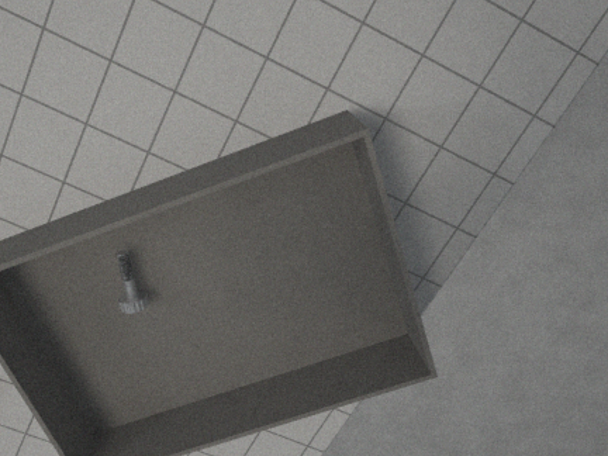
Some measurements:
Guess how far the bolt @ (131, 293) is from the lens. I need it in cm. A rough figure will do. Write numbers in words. twenty-three centimetres
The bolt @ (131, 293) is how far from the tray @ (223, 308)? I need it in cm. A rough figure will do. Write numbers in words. four centimetres
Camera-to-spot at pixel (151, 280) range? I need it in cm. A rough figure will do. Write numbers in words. twenty-three centimetres
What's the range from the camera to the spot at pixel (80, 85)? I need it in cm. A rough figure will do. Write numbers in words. twenty centimetres
